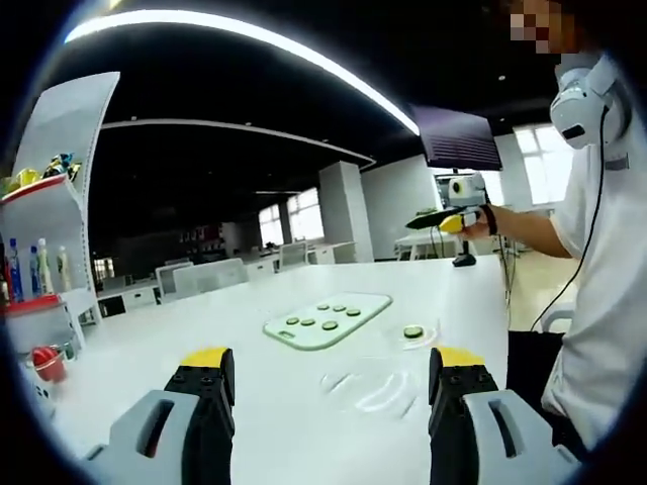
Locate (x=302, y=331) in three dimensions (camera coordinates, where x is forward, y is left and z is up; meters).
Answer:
(0.396, 0.053, -0.169)

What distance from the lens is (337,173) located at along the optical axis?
15.131 feet

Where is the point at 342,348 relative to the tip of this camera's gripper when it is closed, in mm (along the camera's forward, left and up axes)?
(198, -23, -116)

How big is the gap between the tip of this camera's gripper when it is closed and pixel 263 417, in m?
0.163

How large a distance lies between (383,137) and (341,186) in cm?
142.9

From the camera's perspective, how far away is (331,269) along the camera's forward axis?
1167mm

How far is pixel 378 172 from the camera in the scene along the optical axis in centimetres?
523.2

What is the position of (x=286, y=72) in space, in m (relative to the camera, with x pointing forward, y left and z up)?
(1.833, 0.502, 2.016)

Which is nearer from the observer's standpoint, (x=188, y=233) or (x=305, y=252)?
(x=305, y=252)

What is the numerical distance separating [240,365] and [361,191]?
493.9cm

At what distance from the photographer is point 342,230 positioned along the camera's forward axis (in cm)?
472.4

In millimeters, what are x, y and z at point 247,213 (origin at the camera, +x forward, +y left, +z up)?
(4766, 1960, 767)

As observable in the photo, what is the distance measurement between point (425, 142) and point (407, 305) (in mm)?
777

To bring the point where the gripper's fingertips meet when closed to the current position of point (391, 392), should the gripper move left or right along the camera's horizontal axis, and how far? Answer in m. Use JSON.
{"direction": "right", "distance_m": 0.072}

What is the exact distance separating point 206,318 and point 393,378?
560mm

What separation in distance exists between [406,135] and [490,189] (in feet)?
7.030

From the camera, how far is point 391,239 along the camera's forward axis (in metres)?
5.188

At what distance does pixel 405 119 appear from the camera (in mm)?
2722

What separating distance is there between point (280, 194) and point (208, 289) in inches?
189.77

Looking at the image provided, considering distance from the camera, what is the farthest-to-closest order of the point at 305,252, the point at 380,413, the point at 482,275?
the point at 305,252 > the point at 482,275 > the point at 380,413

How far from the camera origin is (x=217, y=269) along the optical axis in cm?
108.8

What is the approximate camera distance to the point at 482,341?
22.9cm

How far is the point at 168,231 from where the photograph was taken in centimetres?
330.6

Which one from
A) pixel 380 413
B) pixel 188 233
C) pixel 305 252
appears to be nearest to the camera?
pixel 380 413

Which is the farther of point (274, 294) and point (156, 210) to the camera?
point (156, 210)

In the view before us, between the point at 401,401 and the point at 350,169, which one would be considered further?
the point at 350,169

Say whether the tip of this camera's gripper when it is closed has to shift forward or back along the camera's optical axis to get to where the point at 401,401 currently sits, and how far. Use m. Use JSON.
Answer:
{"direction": "forward", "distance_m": 0.049}
